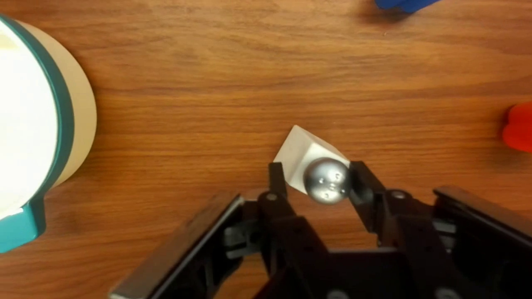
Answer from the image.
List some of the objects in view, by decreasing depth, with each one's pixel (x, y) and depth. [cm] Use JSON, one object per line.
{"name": "blue plastic object", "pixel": [26, 224], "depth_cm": 17.1}
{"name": "white teal container", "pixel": [48, 113], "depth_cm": 16.1}

